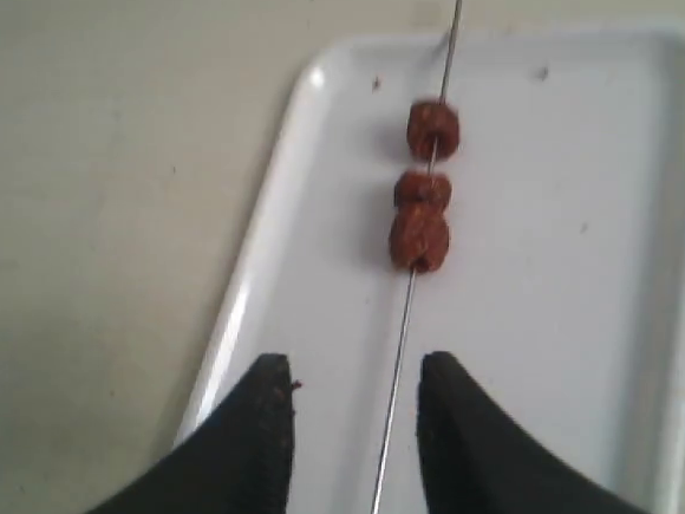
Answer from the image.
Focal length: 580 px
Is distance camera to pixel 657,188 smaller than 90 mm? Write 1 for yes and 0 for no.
0
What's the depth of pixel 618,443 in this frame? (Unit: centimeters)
It's roughly 19.9 cm from the lens.
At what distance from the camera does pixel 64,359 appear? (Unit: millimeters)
Pixel 64,359 sits about 311 mm away.
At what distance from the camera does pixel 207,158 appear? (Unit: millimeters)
Maybe 310 mm.
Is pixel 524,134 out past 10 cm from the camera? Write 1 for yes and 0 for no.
1
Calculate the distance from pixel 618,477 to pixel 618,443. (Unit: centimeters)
About 1.1 cm, straight-line.
